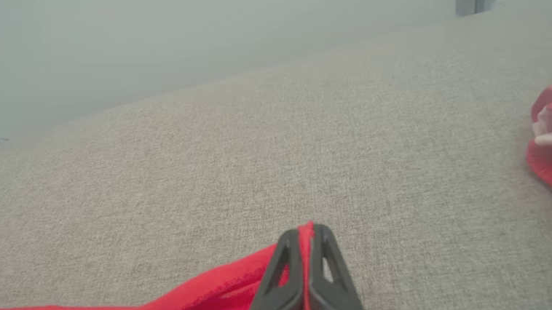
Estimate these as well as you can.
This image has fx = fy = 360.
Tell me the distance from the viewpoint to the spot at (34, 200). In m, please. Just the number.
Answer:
0.289
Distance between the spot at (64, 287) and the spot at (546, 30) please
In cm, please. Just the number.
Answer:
35.9
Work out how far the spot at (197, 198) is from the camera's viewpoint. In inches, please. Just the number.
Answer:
8.6
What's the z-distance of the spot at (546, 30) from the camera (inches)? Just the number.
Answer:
10.2
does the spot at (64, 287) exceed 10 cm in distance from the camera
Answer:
Yes.
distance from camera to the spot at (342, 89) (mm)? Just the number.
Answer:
270
